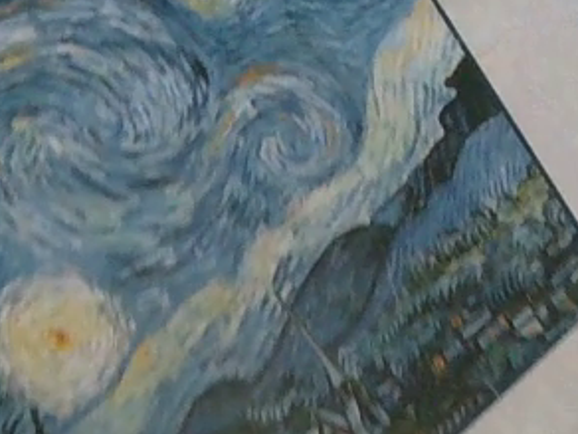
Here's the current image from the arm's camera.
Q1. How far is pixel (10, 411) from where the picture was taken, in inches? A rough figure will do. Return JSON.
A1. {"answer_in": 5}

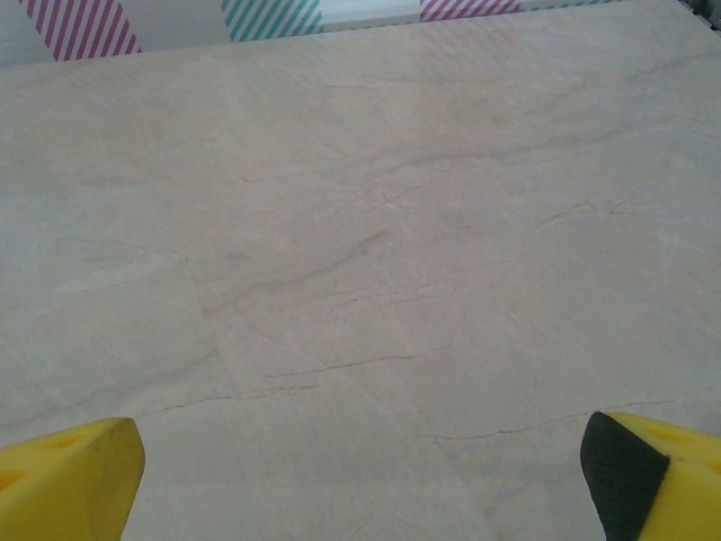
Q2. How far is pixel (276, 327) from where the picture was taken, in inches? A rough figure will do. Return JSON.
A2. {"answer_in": 8}

